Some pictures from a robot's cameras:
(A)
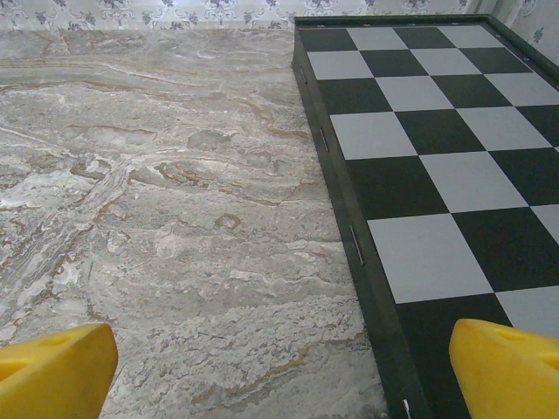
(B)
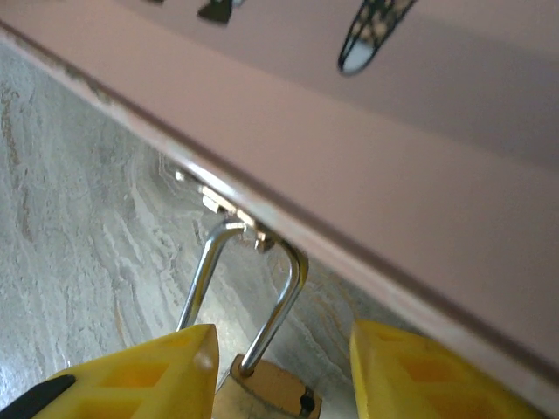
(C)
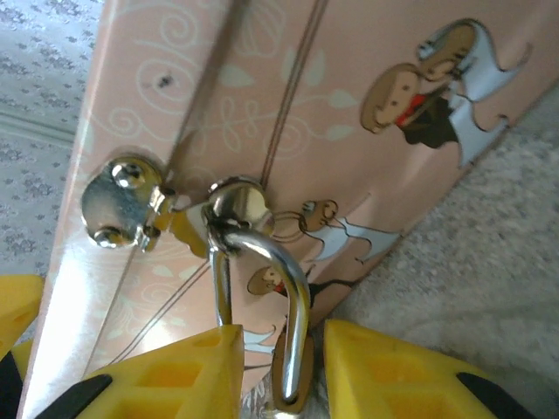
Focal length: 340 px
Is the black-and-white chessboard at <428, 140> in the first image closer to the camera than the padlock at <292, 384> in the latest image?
no
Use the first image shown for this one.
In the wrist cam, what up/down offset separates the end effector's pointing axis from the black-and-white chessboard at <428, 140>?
up: 2.6cm
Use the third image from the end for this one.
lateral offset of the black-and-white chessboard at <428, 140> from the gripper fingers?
right: 8.2cm
